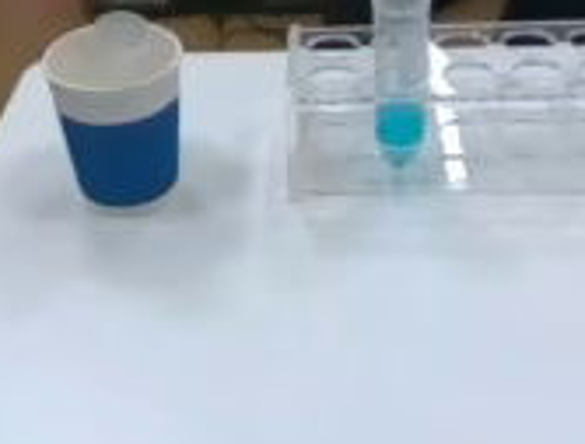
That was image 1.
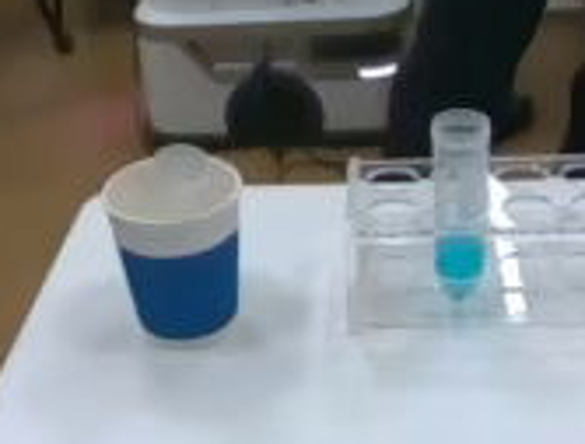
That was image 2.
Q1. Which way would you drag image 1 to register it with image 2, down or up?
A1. Down

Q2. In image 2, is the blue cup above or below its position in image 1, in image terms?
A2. Below

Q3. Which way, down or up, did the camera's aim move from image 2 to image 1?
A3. Down

